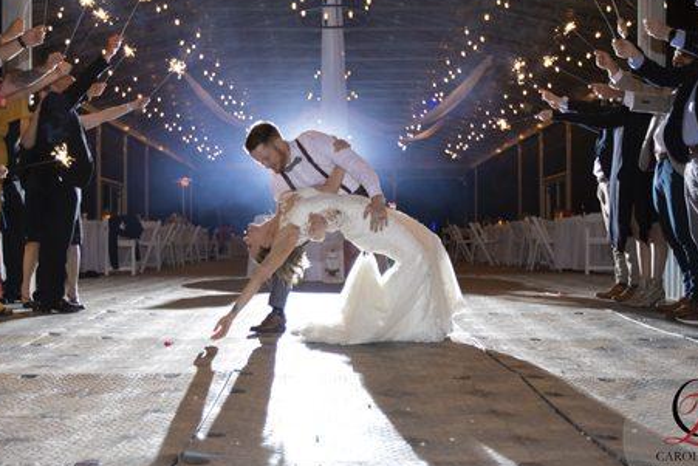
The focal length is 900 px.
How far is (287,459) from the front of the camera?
74.2 inches

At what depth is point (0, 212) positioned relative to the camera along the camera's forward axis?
565 centimetres

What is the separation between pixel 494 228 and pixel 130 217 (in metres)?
8.19

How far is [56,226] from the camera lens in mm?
5483

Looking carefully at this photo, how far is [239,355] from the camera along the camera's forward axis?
3.54 m

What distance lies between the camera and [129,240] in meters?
13.3

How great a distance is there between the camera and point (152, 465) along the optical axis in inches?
71.9

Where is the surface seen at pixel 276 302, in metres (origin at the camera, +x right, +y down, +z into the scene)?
(-0.37, 0.35, 4.55)

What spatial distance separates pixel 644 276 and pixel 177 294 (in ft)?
12.2

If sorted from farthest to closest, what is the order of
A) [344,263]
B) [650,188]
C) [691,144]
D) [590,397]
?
1. [344,263]
2. [650,188]
3. [691,144]
4. [590,397]

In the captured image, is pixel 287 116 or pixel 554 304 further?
pixel 287 116

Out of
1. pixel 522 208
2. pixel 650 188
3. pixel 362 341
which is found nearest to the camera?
pixel 362 341

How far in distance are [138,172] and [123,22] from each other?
913cm

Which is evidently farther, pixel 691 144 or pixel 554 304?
pixel 554 304

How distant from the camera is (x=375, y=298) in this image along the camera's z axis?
405 cm

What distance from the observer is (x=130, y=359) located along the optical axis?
3.41 metres

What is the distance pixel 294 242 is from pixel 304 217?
0.51ft

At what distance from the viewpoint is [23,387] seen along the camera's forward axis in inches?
108

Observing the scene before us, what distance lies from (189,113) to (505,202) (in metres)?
9.93

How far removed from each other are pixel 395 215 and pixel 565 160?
1671 centimetres

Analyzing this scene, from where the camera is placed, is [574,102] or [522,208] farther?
[522,208]

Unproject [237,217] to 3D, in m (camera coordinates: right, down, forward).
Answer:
(-4.14, -0.58, 33.41)

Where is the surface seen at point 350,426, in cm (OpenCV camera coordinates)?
(0, 47, 221)
